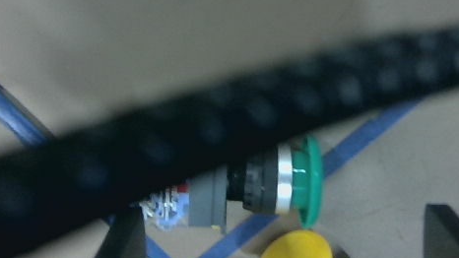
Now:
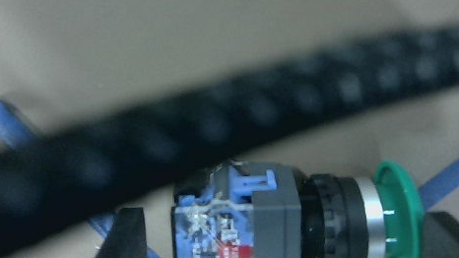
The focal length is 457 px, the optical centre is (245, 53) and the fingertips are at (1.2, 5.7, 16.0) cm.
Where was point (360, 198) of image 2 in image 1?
[275, 156]
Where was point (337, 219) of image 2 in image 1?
[256, 169]
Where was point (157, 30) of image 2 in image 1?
[112, 22]
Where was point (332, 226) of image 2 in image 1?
[251, 174]
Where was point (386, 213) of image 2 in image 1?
[296, 171]
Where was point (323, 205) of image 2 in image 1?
[247, 158]
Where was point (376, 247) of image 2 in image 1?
[283, 191]
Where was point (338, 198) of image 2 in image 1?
[259, 154]
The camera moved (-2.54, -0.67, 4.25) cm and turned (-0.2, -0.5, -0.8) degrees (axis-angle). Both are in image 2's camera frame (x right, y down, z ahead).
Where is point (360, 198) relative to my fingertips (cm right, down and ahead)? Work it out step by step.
Match in image 1: (275, 156)
Lens distortion: small
Corrected for the turn = (275, 156) rotated by (0.2, 0.5, 0.8) degrees = (278, 155)
Disparity in x = 278 - 360 = -82 px
Pixels from centre = 278 - 245 = 33 px
Depth = (focal length · move right - pixels from centre · move ahead) / disparity = (457 · (-2.54) - 33 · 4.25) / (-82) = (-1160.78 - 140.25) / (-82) = -1301.03 / (-82) = 15.9 cm
Right of the camera = (x - centre x) · depth / focal length = (360 - 245) · 15.9 / 457 = 4.0 cm
Down from the camera = (y - centre y) · depth / focal length = (198 - 53) · 15.9 / 457 = 5.0 cm
Offset = (right, down, depth) - fingertips = (4.0, 5.0, 15.9) - (1.2, 5.7, 16.0) = (2.8, -0.7, -0.1) cm
If I closed now, would that point be between the fingertips? maybe
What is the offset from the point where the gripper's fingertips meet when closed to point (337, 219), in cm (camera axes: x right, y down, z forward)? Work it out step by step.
Match in image 1: (256, 169)
Lens distortion: small
Corrected for the turn = (256, 169) rotated by (0.2, 0.5, 0.8) degrees = (258, 168)
Disparity in x = 258 - 337 = -79 px
Pixels from centre = 258 - 245 = 13 px
Depth = (focal length · move right - pixels from centre · move ahead) / disparity = (457 · (-2.54) - 13 · 4.25) / (-79) = (-1160.78 - 55.25) / (-79) = -1216.03 / (-79) = 15.4 cm
Right of the camera = (x - centre x) · depth / focal length = (337 - 245) · 15.4 / 457 = 3.1 cm
Down from the camera = (y - centre y) · depth / focal length = (219 - 53) · 15.4 / 457 = 5.6 cm
Offset = (right, down, depth) - fingertips = (3.1, 5.6, 15.4) - (1.2, 5.7, 16.0) = (1.9, -0.1, -0.6) cm
If I closed now, would that point be between the fingertips? yes
